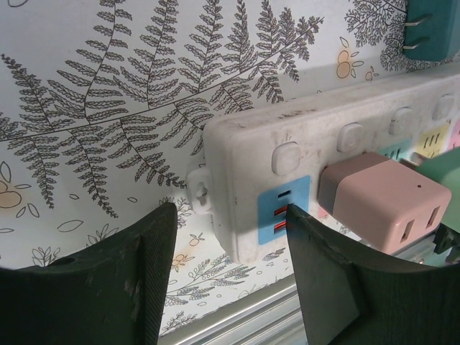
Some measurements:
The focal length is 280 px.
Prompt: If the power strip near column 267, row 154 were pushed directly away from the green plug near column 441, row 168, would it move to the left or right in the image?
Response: Left.

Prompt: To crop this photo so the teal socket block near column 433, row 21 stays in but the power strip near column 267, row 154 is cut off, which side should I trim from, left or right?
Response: Left.

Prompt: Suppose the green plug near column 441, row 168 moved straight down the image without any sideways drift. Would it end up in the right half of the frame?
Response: Yes.

